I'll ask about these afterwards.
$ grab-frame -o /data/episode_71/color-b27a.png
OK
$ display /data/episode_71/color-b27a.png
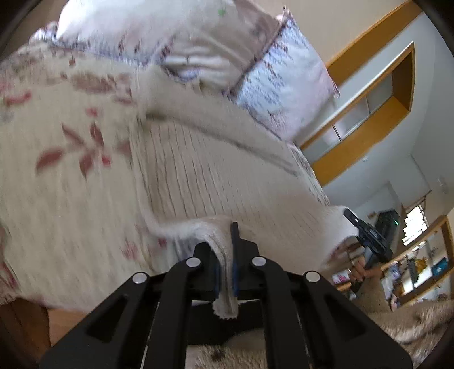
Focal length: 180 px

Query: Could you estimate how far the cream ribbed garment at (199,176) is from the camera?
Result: 20.5 cm
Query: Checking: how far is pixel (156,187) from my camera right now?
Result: 15.5 cm
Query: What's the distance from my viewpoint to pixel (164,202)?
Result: 15.2 cm
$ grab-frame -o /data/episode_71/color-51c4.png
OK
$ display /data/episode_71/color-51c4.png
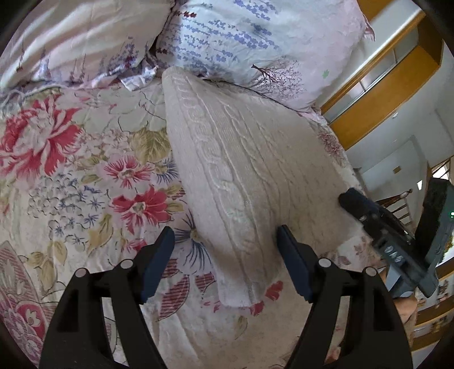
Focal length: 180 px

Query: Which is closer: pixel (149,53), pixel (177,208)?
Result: pixel (177,208)
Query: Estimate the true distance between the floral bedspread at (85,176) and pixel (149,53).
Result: 18.5 cm
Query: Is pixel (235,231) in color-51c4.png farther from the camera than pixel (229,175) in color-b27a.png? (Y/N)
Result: N
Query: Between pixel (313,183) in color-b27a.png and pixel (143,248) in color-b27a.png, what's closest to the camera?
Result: pixel (143,248) in color-b27a.png
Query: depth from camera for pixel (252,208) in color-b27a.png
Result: 23.5 cm
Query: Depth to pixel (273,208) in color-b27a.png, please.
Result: 26.8 cm
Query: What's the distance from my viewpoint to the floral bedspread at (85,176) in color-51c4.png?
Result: 9.8 cm
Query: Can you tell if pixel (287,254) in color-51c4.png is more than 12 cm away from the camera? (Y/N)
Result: N
